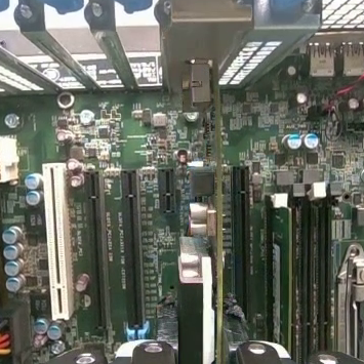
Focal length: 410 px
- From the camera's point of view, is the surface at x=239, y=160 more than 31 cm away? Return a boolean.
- false
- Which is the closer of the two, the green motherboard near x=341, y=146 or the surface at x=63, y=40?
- the surface at x=63, y=40
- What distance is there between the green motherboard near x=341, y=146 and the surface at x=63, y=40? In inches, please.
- 6.6 in
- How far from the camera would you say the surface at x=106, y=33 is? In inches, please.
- 4.8 in
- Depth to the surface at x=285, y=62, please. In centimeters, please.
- 22.2 cm
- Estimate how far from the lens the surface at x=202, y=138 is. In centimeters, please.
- 22.9 cm
